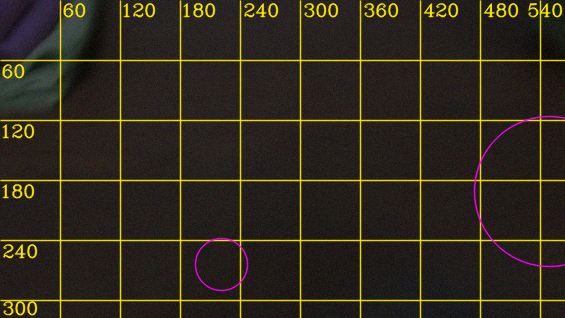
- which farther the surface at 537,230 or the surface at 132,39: The surface at 132,39.
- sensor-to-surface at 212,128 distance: 337 millimeters.
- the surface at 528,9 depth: 388 millimeters.
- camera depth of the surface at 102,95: 369 millimeters.
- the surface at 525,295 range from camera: 238 millimeters.
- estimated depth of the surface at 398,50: 370 millimeters.
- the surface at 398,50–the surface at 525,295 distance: 188 millimeters.
